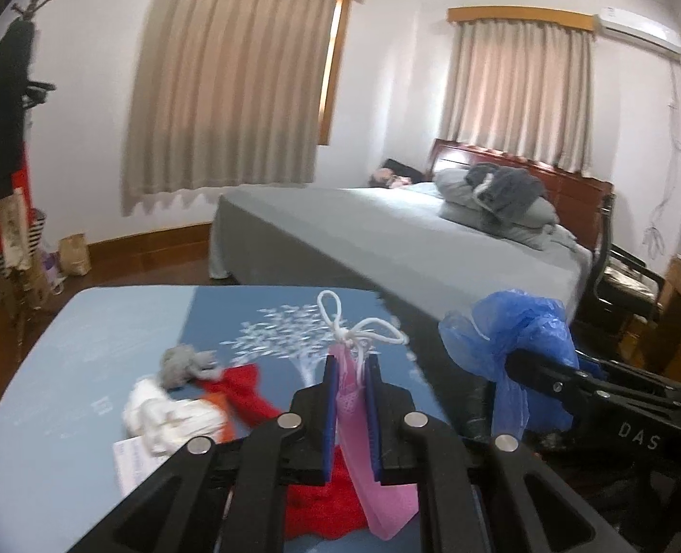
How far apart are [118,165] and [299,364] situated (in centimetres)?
195.6

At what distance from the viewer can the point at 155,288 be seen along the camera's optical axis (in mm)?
450

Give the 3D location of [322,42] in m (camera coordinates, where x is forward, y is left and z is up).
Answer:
(1.862, 0.168, 1.943)

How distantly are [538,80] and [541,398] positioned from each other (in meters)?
2.78

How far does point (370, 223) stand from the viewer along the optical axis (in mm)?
1226

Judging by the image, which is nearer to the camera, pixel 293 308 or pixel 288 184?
pixel 293 308

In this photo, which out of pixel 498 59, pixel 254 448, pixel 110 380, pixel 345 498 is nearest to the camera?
pixel 254 448

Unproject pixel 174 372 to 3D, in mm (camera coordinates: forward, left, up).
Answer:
(263, 176, -100)

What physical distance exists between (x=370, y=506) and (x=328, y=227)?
101.8 centimetres

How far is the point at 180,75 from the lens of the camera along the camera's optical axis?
137.1cm

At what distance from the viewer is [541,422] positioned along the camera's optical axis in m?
0.12

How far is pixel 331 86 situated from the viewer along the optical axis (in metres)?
2.21

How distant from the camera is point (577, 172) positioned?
164.5 cm

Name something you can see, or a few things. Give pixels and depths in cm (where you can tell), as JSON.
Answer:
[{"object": "grey wad", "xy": [182, 364], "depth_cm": 27.3}, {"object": "blue table", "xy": [63, 369]}, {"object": "small pink paper bag", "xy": [358, 416]}]

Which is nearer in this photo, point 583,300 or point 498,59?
point 583,300

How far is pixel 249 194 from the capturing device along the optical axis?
1.48m

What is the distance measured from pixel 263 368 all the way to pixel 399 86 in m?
3.29

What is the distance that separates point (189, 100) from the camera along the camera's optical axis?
150.5cm
